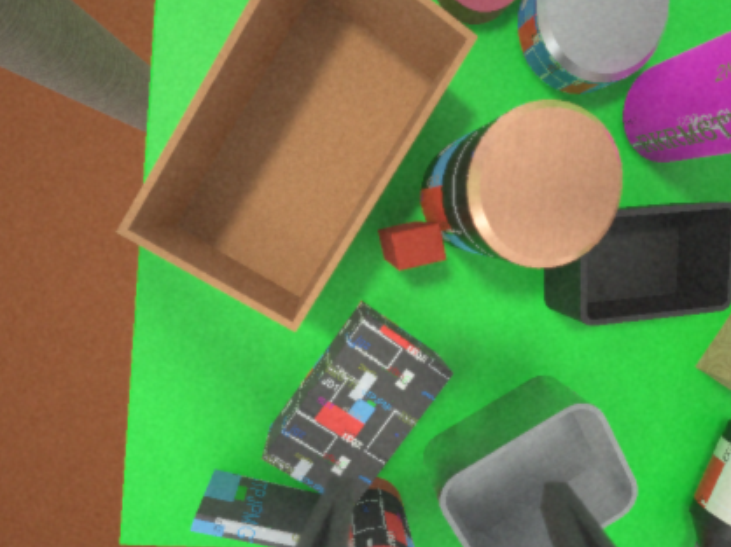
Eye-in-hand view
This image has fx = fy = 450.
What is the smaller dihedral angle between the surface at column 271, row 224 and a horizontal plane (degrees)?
0
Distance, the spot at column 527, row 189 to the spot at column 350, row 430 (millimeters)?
174
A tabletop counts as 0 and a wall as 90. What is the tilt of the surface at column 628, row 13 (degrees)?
0
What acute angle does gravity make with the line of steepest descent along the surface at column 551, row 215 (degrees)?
90
